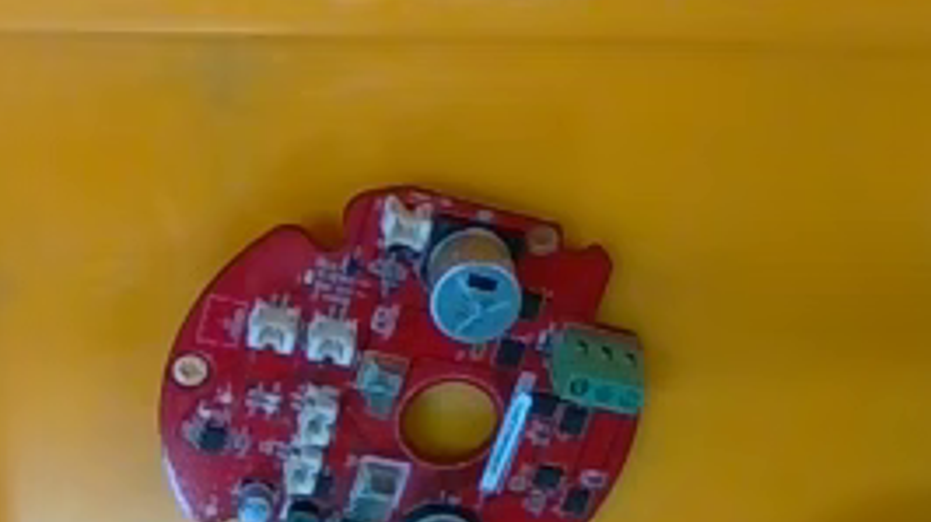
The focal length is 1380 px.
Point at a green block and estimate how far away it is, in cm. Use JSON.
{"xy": [596, 373], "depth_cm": 26.3}
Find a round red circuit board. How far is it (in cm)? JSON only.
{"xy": [292, 394], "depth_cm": 25.9}
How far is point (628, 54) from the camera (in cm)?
25.7
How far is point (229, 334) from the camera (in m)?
0.254
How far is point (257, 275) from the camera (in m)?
0.252
